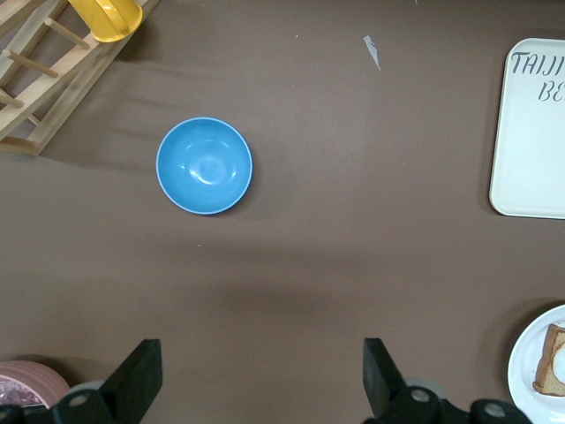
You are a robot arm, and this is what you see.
A puck slides from the yellow cup horizontally toward the left border of the image. Will it go over the image's central vertical line?
Answer:
no
Would a gripper nudging the yellow cup straight to the image's closest side edge push it left or right?
Answer:
left
